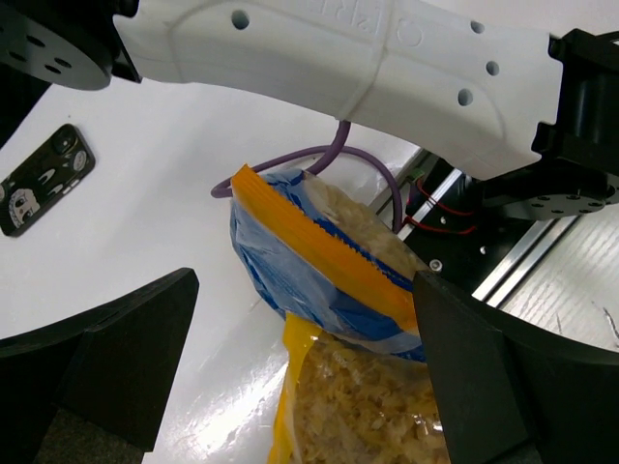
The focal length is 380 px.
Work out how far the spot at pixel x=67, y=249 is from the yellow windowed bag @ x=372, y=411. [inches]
15.7 in
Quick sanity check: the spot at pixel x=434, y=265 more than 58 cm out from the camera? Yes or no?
No
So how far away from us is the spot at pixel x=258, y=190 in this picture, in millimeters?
139 mm
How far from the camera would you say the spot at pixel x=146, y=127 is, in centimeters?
45.3 cm
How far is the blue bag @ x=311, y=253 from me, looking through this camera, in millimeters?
154 mm
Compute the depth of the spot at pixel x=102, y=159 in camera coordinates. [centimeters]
46.3 cm
